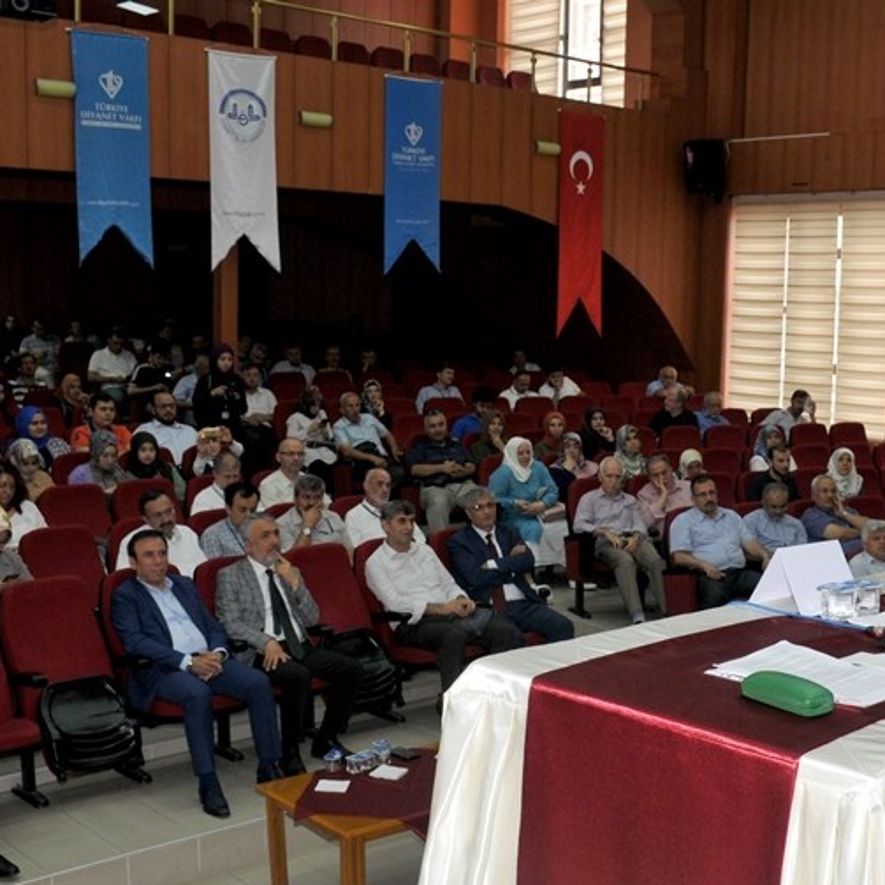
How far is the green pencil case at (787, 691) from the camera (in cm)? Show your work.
Edge pixels: (741, 680), (834, 709)
Real size ≈ 15.6 cm
Size in pixels = √((834 − 741)² + (709 − 680)²) = 97 px
Focal length ≈ 1370 px
Distance from the camera = focal length × real size ÷ size in pixels = 1370 × 15.6 ÷ 97 = 220.3 cm
